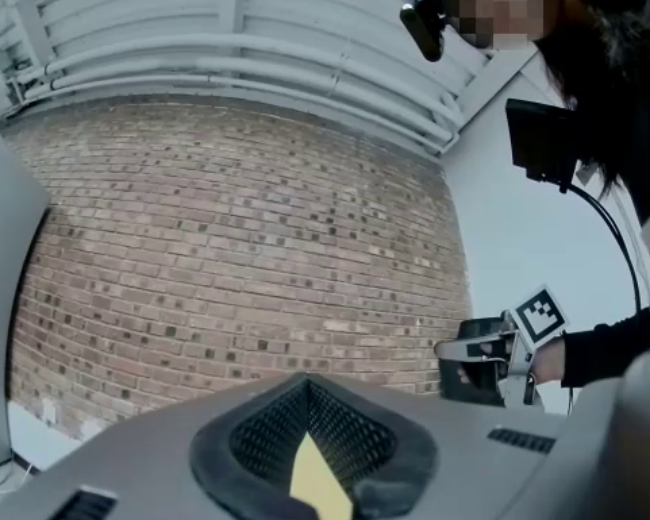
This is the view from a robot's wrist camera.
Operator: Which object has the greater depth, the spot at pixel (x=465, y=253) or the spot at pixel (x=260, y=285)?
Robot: The spot at pixel (x=465, y=253).
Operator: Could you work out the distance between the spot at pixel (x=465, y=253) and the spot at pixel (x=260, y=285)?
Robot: 148.6 cm.
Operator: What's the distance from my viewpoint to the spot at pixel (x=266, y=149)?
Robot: 111.9 cm.
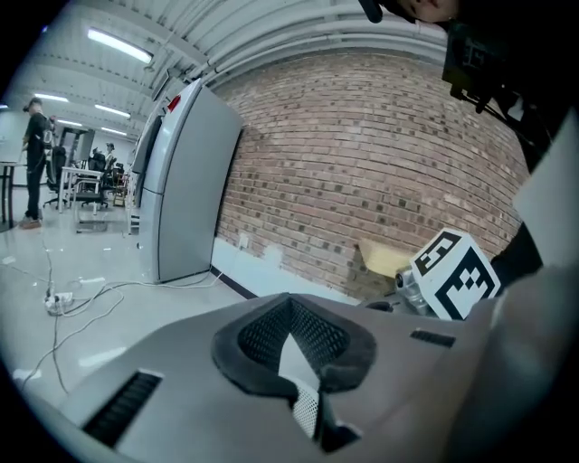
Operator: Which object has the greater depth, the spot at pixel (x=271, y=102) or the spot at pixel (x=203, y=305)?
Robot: The spot at pixel (x=271, y=102).
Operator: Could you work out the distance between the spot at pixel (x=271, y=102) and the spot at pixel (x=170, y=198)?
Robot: 118.4 cm.
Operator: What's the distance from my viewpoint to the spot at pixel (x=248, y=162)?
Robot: 108.6 cm.
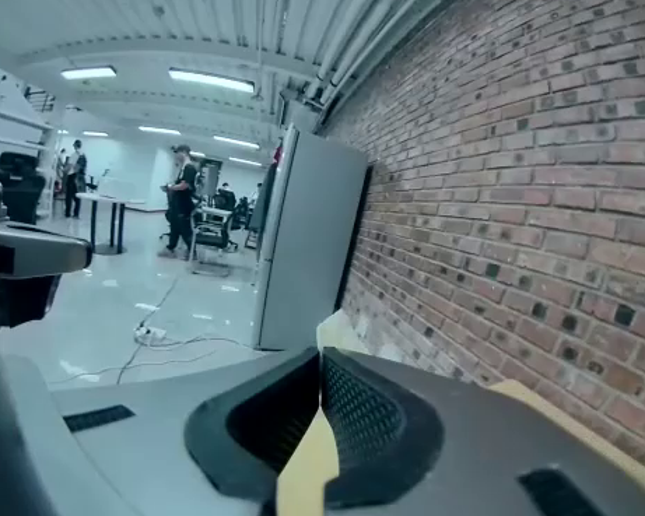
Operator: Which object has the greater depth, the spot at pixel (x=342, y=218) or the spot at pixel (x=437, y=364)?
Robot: The spot at pixel (x=342, y=218).
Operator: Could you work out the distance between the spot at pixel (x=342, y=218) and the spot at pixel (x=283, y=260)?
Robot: 46.8 cm.
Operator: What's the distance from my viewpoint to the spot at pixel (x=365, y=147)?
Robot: 151.3 cm.
